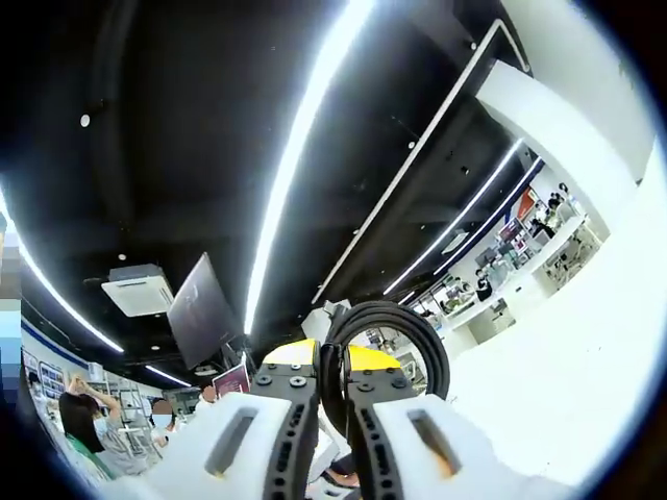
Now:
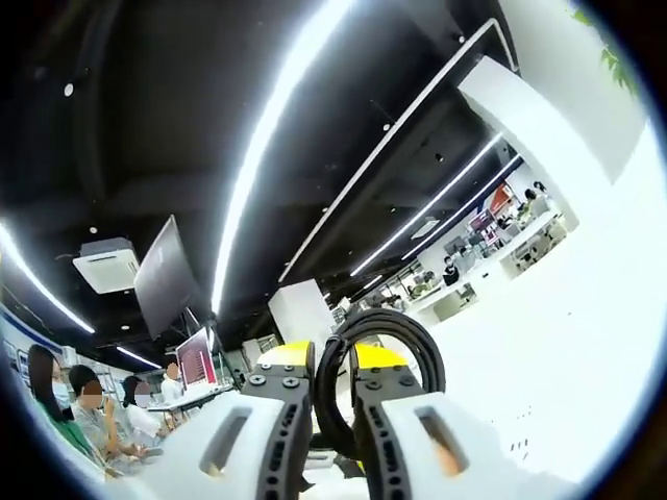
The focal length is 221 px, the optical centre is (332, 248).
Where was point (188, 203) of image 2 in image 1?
[218, 230]
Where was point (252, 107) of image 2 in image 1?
[276, 133]
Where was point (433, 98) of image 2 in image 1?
[453, 110]
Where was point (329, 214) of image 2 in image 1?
[361, 234]
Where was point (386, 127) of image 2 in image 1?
[411, 145]
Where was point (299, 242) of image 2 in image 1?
[331, 263]
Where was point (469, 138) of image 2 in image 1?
[491, 146]
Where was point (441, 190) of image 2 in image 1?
[469, 201]
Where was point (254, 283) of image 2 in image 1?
[287, 306]
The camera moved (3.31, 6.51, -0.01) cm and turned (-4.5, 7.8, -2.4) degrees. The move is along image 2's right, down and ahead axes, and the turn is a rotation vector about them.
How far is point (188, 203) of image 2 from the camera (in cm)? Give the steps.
Same point in image 1: (218, 230)
Lens distortion: too large to triangulate
Depth by eye: about 219.8 cm
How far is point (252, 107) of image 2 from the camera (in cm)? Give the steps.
Same point in image 1: (276, 133)
Lens distortion: too large to triangulate
Depth by eye: about 170.0 cm
